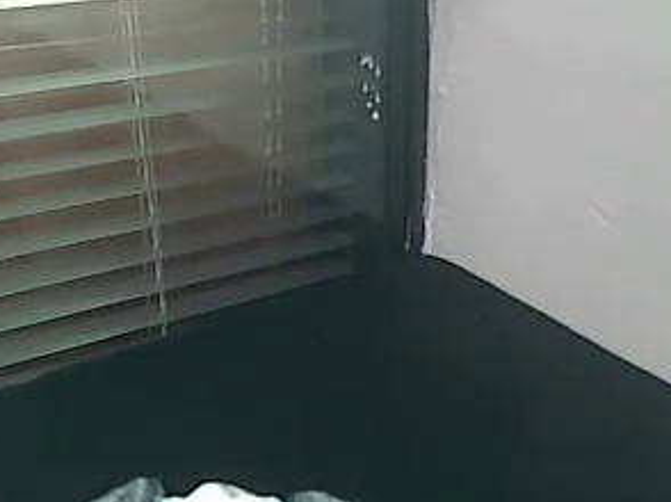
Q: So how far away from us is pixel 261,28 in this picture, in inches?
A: 28.2 in
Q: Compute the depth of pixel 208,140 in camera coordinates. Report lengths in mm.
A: 721 mm
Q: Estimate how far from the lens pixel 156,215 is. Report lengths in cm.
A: 71.7 cm
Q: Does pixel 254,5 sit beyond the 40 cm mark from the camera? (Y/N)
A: Y
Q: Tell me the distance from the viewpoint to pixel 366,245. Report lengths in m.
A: 0.825 m
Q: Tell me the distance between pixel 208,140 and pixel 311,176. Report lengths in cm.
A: 9.6 cm
